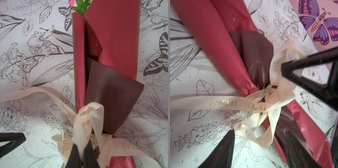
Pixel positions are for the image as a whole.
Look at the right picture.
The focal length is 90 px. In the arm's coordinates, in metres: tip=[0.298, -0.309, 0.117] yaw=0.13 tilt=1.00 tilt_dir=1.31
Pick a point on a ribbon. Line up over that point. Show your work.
Ribbon: pixel (232, 103)
Spot straight below the gripper: (230, 133)
Offset right in the picture ≈ -0.003 m
Offset up in the picture ≈ 0.050 m
Picture right, in the arm's axes = (cos(yaw), sin(yaw)) = (cos(0.13), sin(0.13)) = (0.992, 0.130)
Picture up, in the arm's axes = (-sin(yaw), cos(yaw)) = (-0.130, 0.992)
Move = offset right × picture right + offset up × picture up = -0.003 × (0.992, 0.130) + 0.050 × (-0.130, 0.992) = (-0.009, 0.049) m
Target = tip + move = (0.298, -0.309) + (-0.009, 0.049) = (0.289, -0.260) m
Length of the move = √((-0.009)² + 0.049²) = 0.050 m
Lined up before moving (within 0.02 m)? 0.050 ≥ 0.02, so no
